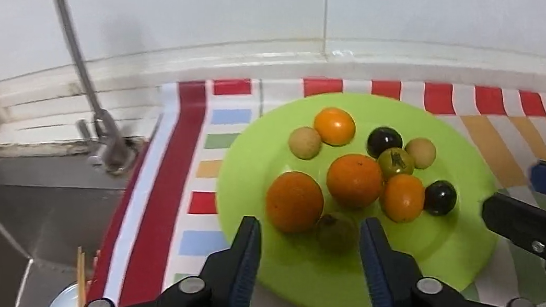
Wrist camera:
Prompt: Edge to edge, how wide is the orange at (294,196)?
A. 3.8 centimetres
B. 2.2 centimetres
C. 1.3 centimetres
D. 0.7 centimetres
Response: A

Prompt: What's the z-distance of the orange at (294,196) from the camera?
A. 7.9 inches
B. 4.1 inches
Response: A

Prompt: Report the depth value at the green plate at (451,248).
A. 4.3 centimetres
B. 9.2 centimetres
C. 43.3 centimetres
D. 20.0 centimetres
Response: D

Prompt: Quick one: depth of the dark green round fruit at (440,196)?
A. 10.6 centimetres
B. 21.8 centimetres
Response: B

